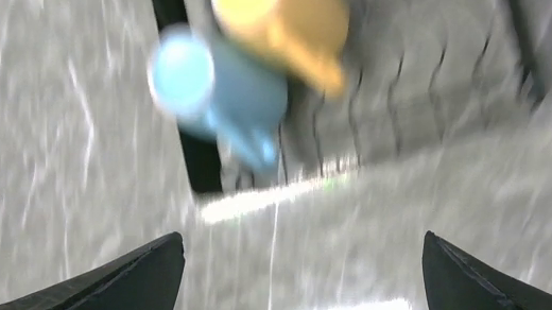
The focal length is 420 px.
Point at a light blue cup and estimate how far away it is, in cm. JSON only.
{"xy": [220, 93], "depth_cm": 29.9}
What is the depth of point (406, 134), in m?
0.368
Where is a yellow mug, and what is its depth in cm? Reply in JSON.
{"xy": [272, 3], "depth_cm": 27.2}
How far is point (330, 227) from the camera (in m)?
0.397
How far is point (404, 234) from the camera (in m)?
0.373
